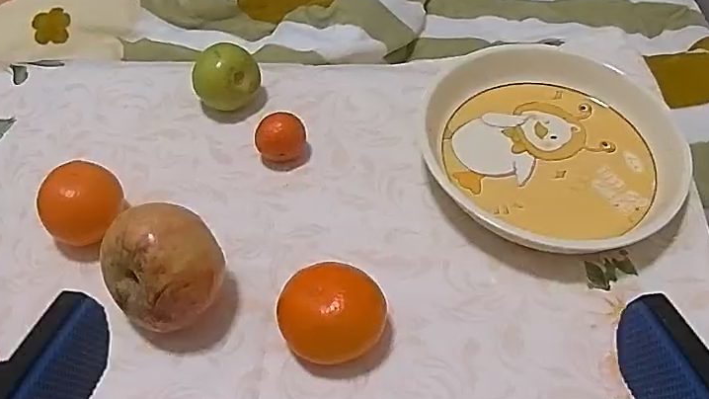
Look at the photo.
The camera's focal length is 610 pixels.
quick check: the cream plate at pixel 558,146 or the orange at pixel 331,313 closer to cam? orange
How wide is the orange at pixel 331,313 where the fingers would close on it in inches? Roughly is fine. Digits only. 2
